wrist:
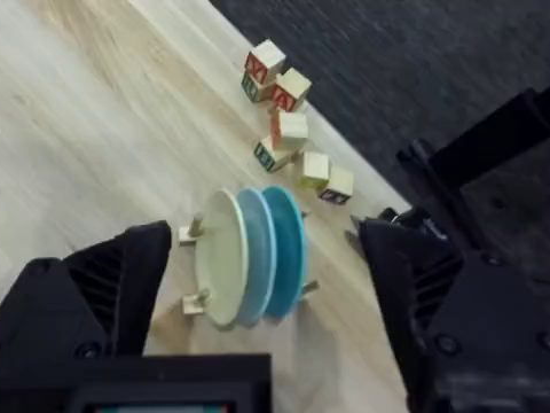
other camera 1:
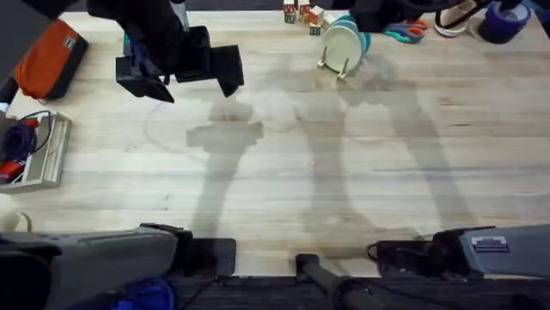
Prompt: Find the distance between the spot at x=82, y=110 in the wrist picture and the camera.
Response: 17.0 inches from the camera.

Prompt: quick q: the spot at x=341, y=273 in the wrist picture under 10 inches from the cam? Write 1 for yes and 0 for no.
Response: 0

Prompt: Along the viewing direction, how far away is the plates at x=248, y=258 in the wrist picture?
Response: 12.0 inches or so.

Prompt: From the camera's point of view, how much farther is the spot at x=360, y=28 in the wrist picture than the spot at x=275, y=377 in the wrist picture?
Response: Just about 56.3 inches.

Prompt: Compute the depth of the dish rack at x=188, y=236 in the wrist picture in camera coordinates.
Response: About 15.9 inches.

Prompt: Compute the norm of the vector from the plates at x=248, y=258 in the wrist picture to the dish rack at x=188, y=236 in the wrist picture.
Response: Around 4.6 inches.

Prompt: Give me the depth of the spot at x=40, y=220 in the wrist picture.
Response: Roughly 15.0 inches from the viewpoint.

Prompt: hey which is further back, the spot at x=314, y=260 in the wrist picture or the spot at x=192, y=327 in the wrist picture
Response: That would be the spot at x=314, y=260 in the wrist picture.

